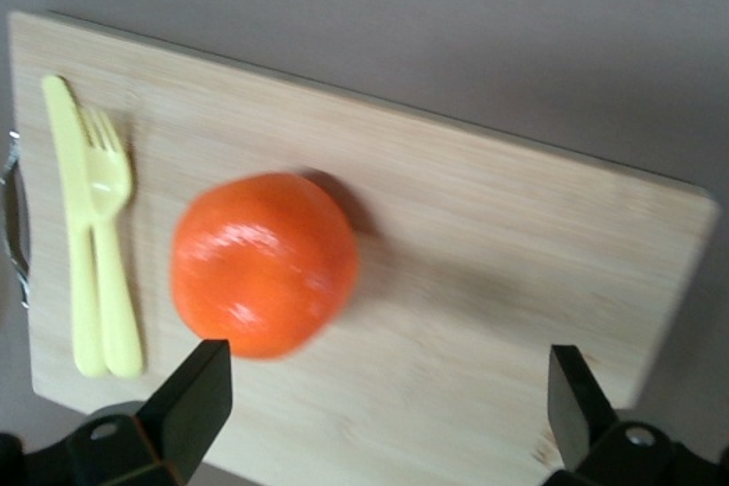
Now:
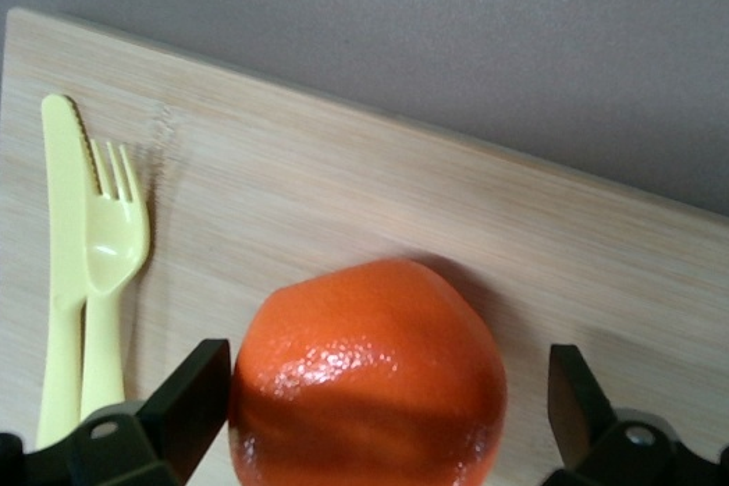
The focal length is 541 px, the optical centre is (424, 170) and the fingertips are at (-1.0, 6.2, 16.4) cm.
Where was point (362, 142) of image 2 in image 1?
[270, 100]
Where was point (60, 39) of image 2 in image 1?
[49, 34]
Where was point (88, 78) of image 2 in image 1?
[73, 62]
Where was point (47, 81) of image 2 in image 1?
[45, 65]
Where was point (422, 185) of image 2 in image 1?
[313, 128]
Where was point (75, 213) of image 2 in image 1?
[77, 162]
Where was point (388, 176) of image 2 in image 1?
[290, 123]
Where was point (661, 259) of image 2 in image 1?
[477, 172]
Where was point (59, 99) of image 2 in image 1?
[54, 78]
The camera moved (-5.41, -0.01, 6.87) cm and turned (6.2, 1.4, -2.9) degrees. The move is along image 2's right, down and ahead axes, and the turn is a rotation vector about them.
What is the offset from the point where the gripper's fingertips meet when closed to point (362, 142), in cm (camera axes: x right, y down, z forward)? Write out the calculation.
In image 1: (270, 100)
Lens distortion: small
Without the rotation = (270, 100) rotated by (-6.2, -1.4, 2.9) degrees = (259, 151)
Shift in x = 259 - 362 = -103 px
Pixels from centre = 259 - 424 = -165 px
Depth = (focal length × move right - pixels from centre × move ahead) / shift = (541 × (-5.41) - (-165) × 6.87) / (-103) = (-2926.81 - (-1133.55)) / (-103) = -1793.26 / (-103) = 17.4 cm
Right of the camera = (x - centre x) × depth / focal length = (362 - 424) × 17.4 / 541 = -2.0 cm
Down from the camera = (y - centre y) × depth / focal length = (142 - 170) × 17.4 / 541 = -0.9 cm
From the fingertips = (right, down, depth) - fingertips = (-2.0, -0.9, 17.4) - (-1.0, 6.2, 16.4) = (-1.0, -7.1, 1.0) cm
Between the fingers? no
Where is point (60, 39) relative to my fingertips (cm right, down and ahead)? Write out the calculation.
In image 1: (49, 34)
Lens distortion: small
Without the rotation = (49, 34) rotated by (-6.2, -1.4, 2.9) degrees = (44, 74)
Shift in y = 74 - 39 = 35 px
Pixels from centre = 74 - 170 = -96 px
Depth = (focal length × move down - pixels from centre × move ahead) / shift = (541 × (-0.01) - (-96) × 6.87) / 35 = (-5.41 - (-659.52)) / 35 = 654.11 / 35 = 18.7 cm
Right of the camera = (x - centre x) × depth / focal length = (60 - 424) × 18.7 / 541 = -12.6 cm
Down from the camera = (y - centre y) × depth / focal length = (39 - 170) × 18.7 / 541 = -4.5 cm
From the fingertips = (right, down, depth) - fingertips = (-12.6, -4.5, 18.7) - (-1.0, 6.2, 16.4) = (-11.6, -10.7, 2.3) cm
Between the fingers? no
